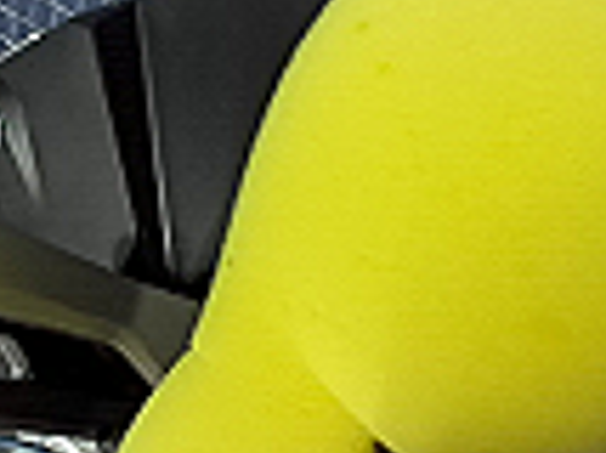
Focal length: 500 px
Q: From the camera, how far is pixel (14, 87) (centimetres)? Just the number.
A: 48.0
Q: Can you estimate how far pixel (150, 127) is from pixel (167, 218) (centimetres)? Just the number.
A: 8.0
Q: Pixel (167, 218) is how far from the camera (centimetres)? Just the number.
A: 44.6
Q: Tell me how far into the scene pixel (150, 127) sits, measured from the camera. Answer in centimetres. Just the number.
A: 44.2
